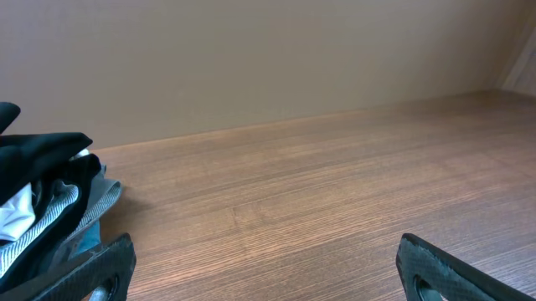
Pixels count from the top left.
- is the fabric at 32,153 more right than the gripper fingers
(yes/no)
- No.
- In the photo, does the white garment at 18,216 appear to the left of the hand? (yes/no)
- Yes.
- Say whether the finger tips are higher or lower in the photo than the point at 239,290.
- Higher.
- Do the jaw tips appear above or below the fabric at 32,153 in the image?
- Below.
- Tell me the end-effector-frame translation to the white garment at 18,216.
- 0.216 m left, 0.081 m down, 0.112 m forward.
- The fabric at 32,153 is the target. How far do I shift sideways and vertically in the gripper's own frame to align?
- 0.224 m left, 0.042 m down.
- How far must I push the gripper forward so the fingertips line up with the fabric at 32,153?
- ~0.157 m.
